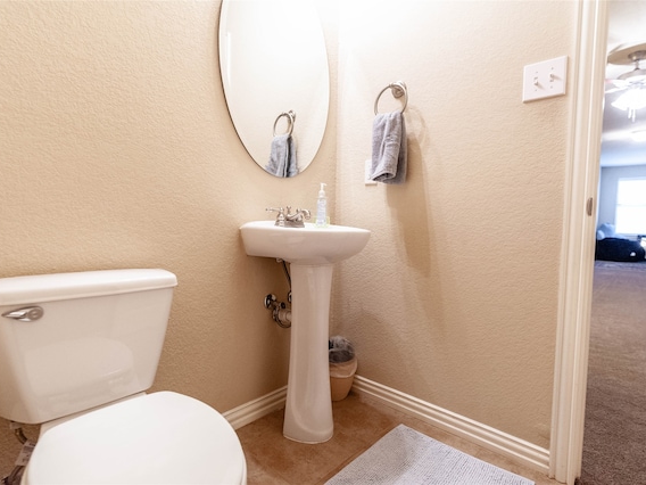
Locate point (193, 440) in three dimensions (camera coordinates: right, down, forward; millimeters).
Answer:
(-243, 372, 677)

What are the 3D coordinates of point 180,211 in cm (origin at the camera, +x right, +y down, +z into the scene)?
(-47, -10, 118)

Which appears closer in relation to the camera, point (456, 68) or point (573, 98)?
point (573, 98)

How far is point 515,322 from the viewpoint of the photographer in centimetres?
122

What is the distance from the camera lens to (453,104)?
1.33m

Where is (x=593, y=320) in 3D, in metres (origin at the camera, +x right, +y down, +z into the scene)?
(2.16, 0.62, 2.82)

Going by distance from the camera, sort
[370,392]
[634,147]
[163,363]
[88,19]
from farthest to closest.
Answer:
[634,147]
[370,392]
[163,363]
[88,19]

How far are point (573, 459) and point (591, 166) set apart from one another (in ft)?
2.95

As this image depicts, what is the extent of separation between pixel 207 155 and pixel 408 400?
126 centimetres

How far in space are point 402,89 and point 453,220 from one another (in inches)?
22.6

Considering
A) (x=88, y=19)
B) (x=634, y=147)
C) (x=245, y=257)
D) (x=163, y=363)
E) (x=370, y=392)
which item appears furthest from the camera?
(x=634, y=147)

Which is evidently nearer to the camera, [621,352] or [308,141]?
[308,141]

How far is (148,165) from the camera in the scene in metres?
1.10

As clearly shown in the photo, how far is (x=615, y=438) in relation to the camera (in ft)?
4.32

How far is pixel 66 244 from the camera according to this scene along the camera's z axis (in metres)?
0.96

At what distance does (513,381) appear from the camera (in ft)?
4.03

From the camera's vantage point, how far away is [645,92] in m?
2.87

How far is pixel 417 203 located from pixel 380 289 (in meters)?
0.42

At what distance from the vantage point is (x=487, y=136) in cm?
125

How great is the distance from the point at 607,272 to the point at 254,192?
649cm

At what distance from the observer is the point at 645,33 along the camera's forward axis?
7.51ft

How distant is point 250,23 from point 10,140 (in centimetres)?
90
